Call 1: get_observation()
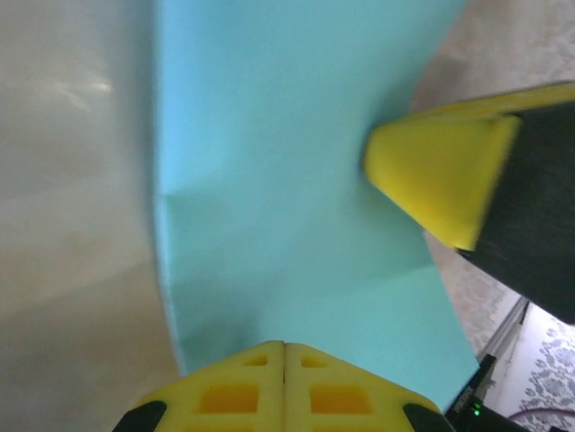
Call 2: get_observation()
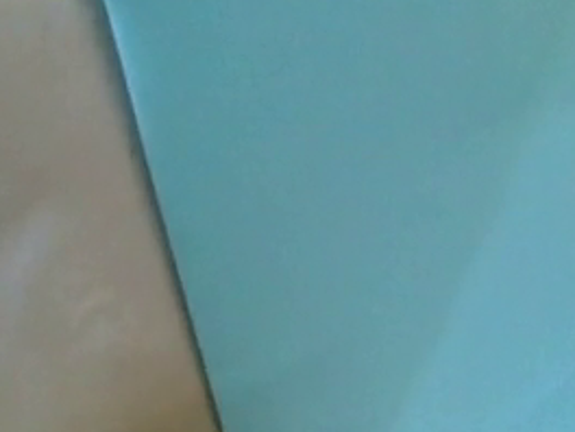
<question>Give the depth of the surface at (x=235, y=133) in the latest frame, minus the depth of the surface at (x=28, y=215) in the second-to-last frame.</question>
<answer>2.1 cm</answer>
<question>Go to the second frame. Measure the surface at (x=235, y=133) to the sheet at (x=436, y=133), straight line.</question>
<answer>roughly 2.6 cm</answer>
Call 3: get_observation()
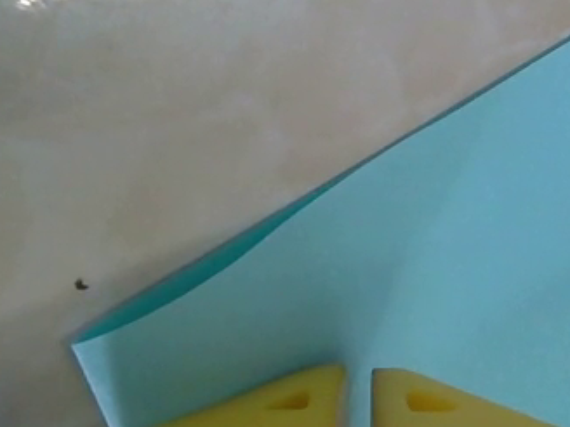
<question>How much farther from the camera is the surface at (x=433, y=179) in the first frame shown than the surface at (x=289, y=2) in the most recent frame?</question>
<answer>2.4 cm</answer>
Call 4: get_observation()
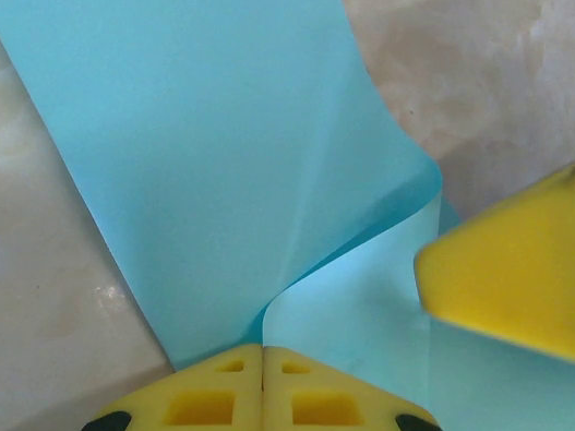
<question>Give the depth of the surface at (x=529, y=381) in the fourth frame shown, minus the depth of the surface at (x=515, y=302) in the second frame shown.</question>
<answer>3.1 cm</answer>
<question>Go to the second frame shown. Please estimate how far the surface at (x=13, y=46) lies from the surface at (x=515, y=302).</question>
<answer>roughly 7.0 cm</answer>
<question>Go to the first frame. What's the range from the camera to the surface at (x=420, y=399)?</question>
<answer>roughly 6.6 cm</answer>
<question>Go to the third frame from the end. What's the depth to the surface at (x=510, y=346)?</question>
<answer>roughly 10.9 cm</answer>
